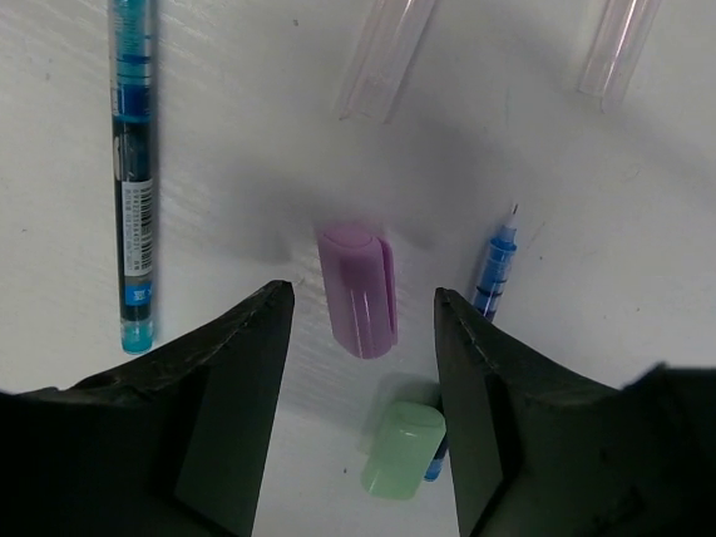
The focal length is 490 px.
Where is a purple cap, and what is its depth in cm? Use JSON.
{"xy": [356, 257], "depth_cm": 14.6}
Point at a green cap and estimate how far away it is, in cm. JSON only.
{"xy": [411, 430], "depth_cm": 18.3}
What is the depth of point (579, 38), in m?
0.142
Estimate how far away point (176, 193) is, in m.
0.145
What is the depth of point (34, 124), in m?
0.131
